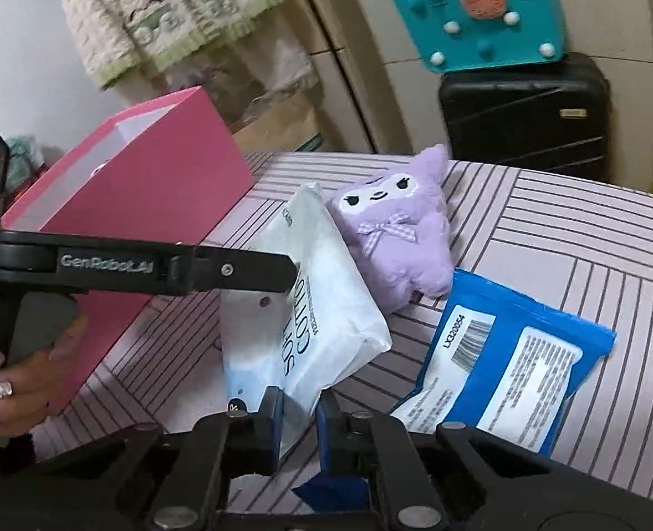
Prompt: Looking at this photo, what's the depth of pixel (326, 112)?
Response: 1.385 metres.

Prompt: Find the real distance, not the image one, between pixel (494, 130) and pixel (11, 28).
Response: 1.629 metres.

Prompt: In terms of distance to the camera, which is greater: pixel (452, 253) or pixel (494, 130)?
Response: Pixel (494, 130).

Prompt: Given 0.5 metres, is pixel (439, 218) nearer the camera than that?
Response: Yes.

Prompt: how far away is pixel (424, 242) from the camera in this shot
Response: 0.212 metres.

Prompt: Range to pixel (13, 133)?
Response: 1.145 metres.

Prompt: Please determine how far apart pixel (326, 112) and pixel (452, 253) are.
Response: 1.264 metres.

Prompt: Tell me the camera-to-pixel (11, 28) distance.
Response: 1.006 metres.

